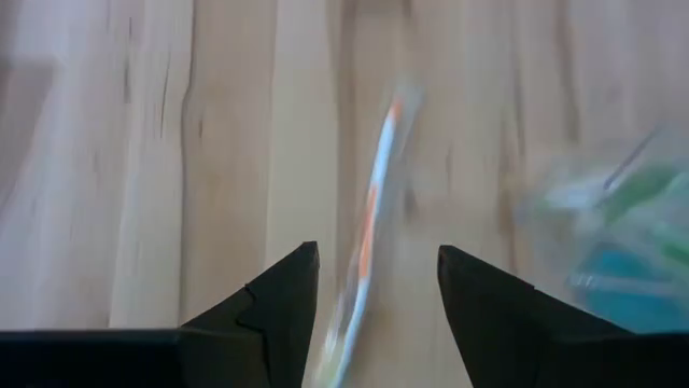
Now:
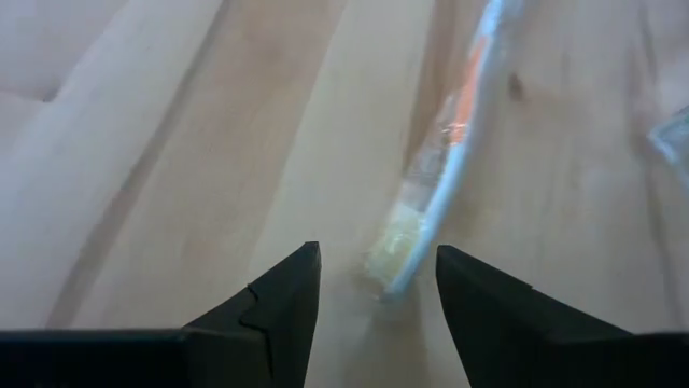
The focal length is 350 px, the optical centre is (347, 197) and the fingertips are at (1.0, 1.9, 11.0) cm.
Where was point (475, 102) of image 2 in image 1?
[372, 241]
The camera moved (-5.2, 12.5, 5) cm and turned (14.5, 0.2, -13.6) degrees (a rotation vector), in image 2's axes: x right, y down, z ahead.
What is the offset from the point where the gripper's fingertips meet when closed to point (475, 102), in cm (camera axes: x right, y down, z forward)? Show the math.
Same point in image 1: (372, 241)
Lens distortion: small
Without the rotation = (372, 241) rotated by (-14.5, -0.2, 13.6) degrees = (350, 340)
Parallax in y = 340 - 102 = 238 px
Pixels from centre = 340 - 197 = 143 px
Depth = (focal length * move down - pixels from centre * move ahead) / parallax = (350 * 12.5 - 143 * 5) / 238 = (4375 - 715) / 238 = 3660 / 238 = 15.4 cm
Right of the camera = (x - centre x) * depth / focal length = (475 - 347) * 15.4 / 350 = 5.6 cm
Down from the camera = (y - centre y) * depth / focal length = (102 - 197) * 15.4 / 350 = -4.2 cm
Offset = (right, down, depth) - fingertips = (5.6, -4.2, 15.4) - (1.0, 1.9, 11.0) = (4.6, -6.1, 4.4) cm
If I closed now, would that point be between the fingertips? no
